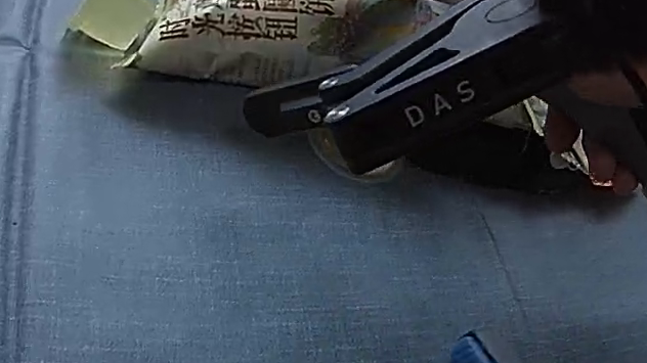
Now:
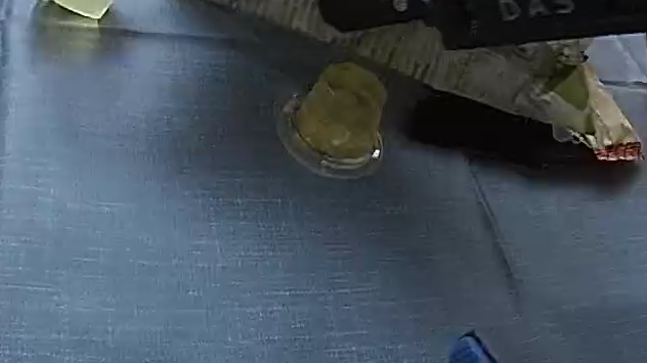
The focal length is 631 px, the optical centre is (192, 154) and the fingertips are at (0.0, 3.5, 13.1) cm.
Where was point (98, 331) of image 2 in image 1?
[127, 344]
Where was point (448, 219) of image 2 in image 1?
[452, 242]
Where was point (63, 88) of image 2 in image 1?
[90, 115]
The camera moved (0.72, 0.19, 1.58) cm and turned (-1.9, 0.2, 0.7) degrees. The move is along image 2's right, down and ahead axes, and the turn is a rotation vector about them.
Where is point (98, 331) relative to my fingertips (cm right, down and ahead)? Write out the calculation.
Same point in image 1: (127, 344)
Lens distortion: small
With the camera's turn undone = (127, 344) rotated by (1.9, -0.2, -0.7) degrees = (128, 322)
Shift in x = 128 - 98 = 30 px
Pixels from centre = 128 - 192 = -64 px
Depth = (focal length × move right - pixels from centre × move ahead) / shift = (631 × 0.72 - (-64) × 1.58) / 30 = (454.32 - (-101.12)) / 30 = 555.44 / 30 = 18.5 cm
Right of the camera ≈ -2.8 cm
Down from the camera ≈ 5.4 cm
From the fingertips = (right, down, depth) - fingertips = (-2.8, 5.4, 18.5) - (0.0, 3.5, 13.1) = (-2.8, 1.9, 5.4) cm
Is that point where the fingertips would close? no
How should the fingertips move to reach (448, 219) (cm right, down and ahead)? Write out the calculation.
Same point in image 1: (452, 242)
Lens distortion: too large to triangulate
Depth by eye ≈ 24.4 cm
Right of the camera ≈ 10.6 cm
Down from the camera ≈ 2.7 cm
From the fingertips = (right, down, depth) - fingertips = (10.6, 2.7, 24.4) - (0.0, 3.5, 13.1) = (10.6, -0.8, 11.3) cm
Is that point where the fingertips would close? no
